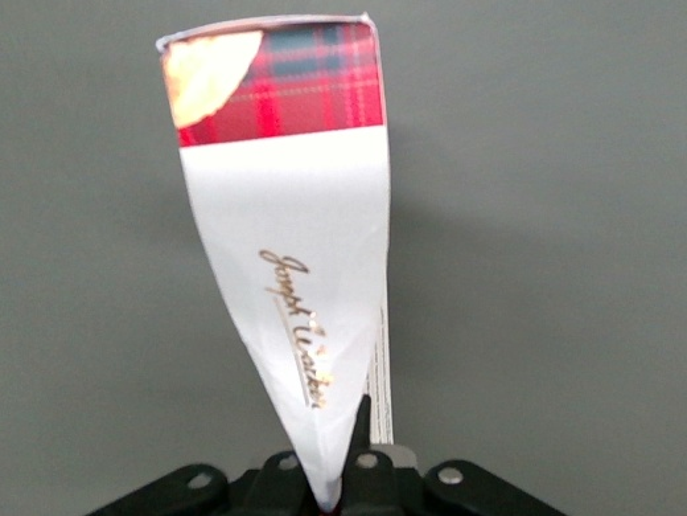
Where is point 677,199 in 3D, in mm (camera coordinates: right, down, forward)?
(183, -32, 269)

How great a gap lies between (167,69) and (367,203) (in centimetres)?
4.9

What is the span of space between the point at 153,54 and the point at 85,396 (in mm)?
201

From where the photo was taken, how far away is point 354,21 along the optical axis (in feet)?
0.33

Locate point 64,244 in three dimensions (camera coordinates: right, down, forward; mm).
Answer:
(-152, -8, 288)

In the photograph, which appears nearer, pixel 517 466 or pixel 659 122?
pixel 659 122

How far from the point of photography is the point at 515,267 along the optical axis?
0.28 meters

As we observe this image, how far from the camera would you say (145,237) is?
0.935ft

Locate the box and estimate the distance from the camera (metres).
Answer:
(293, 224), 0.110 metres

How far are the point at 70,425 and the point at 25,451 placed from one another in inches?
1.38

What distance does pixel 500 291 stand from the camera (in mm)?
287

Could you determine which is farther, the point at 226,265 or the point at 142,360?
the point at 142,360

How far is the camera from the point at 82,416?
31.9 cm

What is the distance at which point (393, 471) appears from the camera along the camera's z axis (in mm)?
113

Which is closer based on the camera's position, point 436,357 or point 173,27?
point 173,27

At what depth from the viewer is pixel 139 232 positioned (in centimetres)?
28.5

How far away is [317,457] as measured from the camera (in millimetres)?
116

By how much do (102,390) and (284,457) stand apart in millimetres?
236
